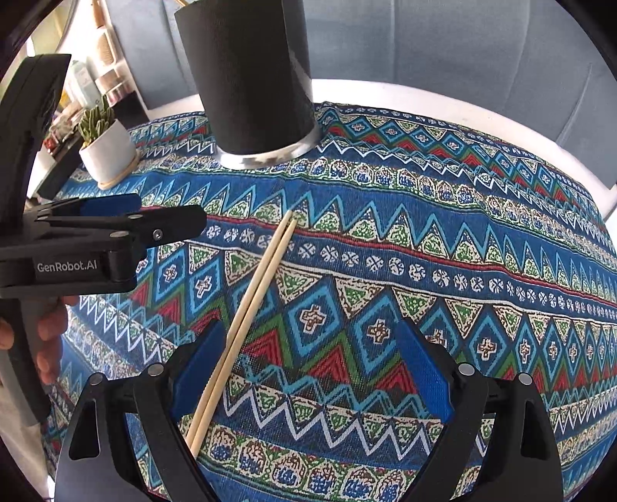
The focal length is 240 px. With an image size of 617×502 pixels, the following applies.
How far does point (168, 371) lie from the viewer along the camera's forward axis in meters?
0.067

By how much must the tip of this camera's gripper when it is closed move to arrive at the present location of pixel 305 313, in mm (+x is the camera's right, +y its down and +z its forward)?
(-2, -5, 1)

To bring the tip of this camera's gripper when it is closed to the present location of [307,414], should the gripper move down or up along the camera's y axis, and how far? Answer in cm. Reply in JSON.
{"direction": "down", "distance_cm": 4.3}

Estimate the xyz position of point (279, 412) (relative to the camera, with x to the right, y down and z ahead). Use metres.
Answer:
(-0.014, 0.079, 0.102)

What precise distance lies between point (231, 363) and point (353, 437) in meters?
0.076

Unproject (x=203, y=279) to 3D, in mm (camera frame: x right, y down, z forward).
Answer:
(-69, 15, 147)

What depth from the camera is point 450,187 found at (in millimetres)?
170

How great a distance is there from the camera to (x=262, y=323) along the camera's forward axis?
129 mm

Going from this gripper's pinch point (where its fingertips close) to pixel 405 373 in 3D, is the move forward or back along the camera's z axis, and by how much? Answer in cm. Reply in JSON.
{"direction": "back", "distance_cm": 2.2}

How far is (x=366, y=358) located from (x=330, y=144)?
7.21 inches

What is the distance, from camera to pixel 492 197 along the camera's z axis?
0.531 feet

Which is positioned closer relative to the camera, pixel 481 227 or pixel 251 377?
pixel 251 377

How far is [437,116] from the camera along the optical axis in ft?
0.961

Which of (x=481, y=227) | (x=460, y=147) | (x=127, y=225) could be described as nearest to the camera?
(x=127, y=225)

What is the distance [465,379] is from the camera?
0.061m

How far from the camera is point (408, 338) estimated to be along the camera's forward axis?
0.096m

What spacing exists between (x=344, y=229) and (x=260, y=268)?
0.197 feet

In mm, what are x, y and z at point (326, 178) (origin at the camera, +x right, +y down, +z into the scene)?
(15, -63, 184)

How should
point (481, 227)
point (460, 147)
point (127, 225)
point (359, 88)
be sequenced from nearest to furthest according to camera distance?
point (127, 225) < point (481, 227) < point (460, 147) < point (359, 88)

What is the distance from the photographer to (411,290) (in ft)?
0.428

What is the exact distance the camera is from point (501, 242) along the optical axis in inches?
5.48

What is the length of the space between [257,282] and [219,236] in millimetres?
51

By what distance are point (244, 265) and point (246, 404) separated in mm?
85

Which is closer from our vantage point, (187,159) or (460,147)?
(460,147)

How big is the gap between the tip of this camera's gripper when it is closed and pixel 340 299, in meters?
0.022

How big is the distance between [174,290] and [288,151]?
0.150 meters

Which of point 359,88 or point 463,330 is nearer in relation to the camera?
point 463,330
